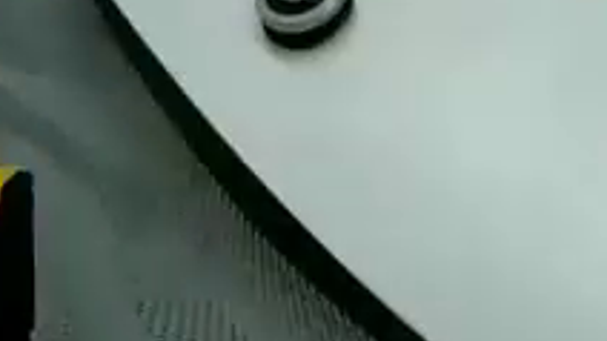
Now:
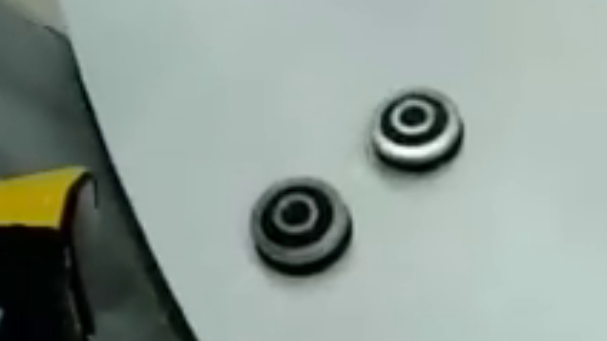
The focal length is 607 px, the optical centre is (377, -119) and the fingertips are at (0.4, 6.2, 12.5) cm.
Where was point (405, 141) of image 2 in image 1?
out of view
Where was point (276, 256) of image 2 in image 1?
[281, 28]
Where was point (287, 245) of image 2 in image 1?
[291, 13]
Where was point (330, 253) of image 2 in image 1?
[333, 18]
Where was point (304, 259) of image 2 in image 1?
[309, 25]
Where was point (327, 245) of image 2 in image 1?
[329, 9]
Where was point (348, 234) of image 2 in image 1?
out of view
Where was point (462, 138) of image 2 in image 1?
out of view
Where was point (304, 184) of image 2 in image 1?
out of view
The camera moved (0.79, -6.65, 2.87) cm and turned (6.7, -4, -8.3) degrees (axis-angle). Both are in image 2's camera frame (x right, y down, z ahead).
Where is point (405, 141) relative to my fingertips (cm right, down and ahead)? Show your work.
In image 1: out of view, so can't triangulate
Depth ≈ 25.0 cm
Right of the camera ≈ 1.2 cm
Down from the camera ≈ 11.4 cm
From the fingertips = (right, down, depth) - fingertips = (1.2, 11.4, 25.0) - (0.4, 6.2, 12.5) = (0.8, 5.2, 12.5) cm
Between the fingers? no
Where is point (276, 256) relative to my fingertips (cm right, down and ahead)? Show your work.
In image 1: (281, 28)
Lens distortion: too large to triangulate
Depth ≈ 21.1 cm
Right of the camera ≈ -4.1 cm
Down from the camera ≈ 15.2 cm
From the fingertips = (right, down, depth) - fingertips = (-4.1, 15.2, 21.1) - (0.4, 6.2, 12.5) = (-4.5, 9.0, 8.6) cm
Between the fingers? no
